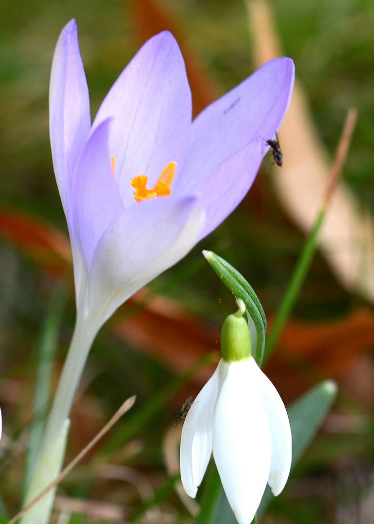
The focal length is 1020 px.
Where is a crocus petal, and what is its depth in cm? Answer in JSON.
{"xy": [68, 108], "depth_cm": 14.1}
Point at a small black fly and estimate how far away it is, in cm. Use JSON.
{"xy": [276, 150], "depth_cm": 16.5}
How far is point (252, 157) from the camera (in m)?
0.14
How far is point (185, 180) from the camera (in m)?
0.15
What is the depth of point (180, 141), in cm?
15.6
